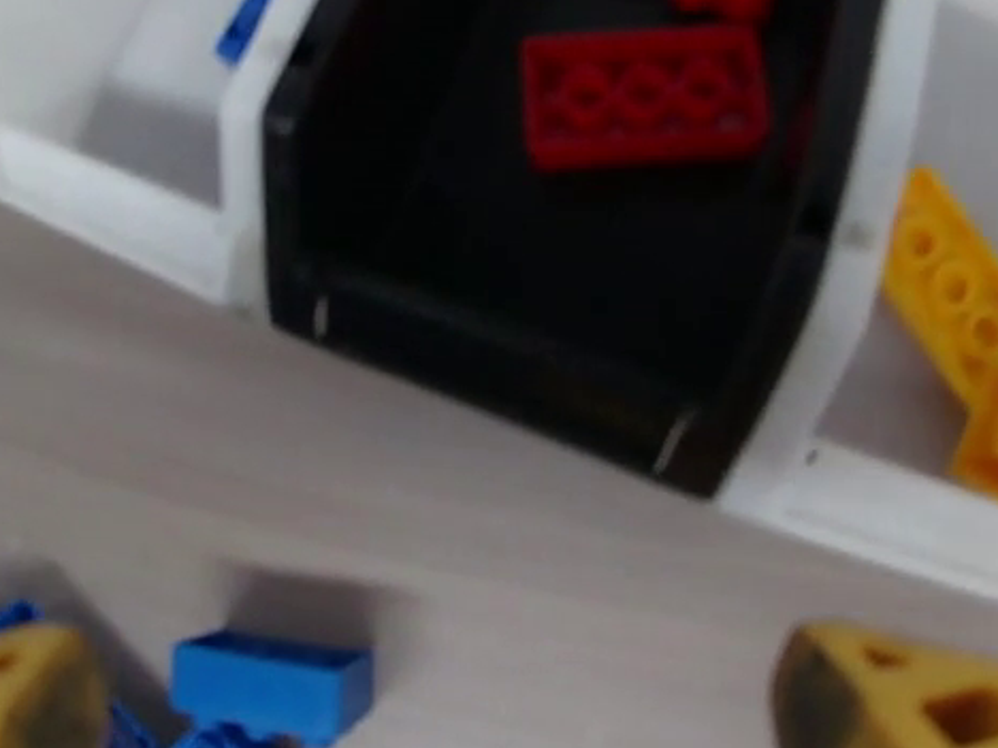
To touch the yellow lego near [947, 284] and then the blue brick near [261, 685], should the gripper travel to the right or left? left
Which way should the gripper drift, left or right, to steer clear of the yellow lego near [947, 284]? left
